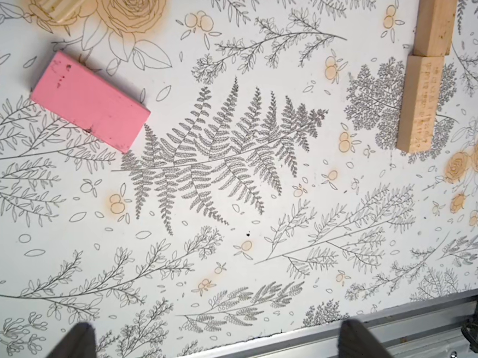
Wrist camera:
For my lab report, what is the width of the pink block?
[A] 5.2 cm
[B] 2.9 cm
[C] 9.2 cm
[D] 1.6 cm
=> [B]
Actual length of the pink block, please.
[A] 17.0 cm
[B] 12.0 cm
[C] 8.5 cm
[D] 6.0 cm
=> [D]
